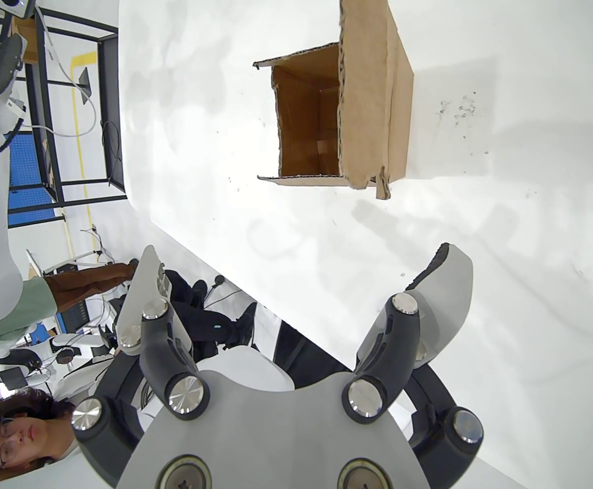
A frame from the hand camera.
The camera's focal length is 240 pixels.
Is point <72, 161> further away from the camera than point <398, 278>?
Answer:
yep
distance camera point <342, 351>
Answer:
about 0.294 metres
Compared with point <418, 12>, is point <134, 325> closer to the camera?
Answer:
yep
Relative to the camera, is point <395, 214> nearer than point <325, 264>?
Answer:
yep
